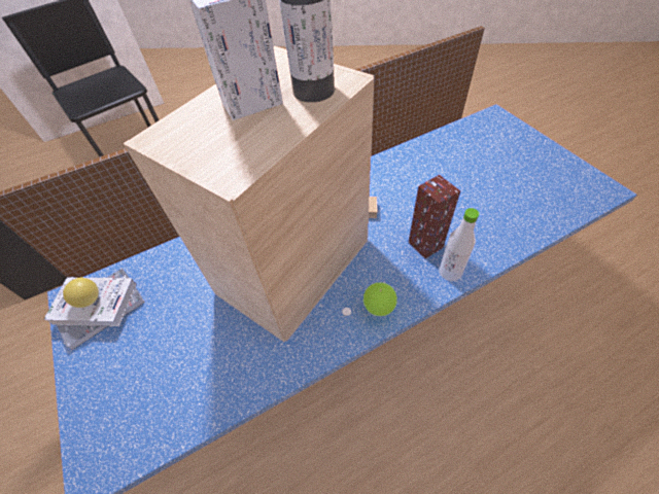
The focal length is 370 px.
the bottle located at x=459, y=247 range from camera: 0.86 metres
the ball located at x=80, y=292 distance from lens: 0.88 metres
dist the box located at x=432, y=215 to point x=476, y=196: 0.34 metres
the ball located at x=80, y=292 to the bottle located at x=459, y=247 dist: 0.90 metres
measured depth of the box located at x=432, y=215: 0.88 metres
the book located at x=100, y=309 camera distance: 0.92 metres
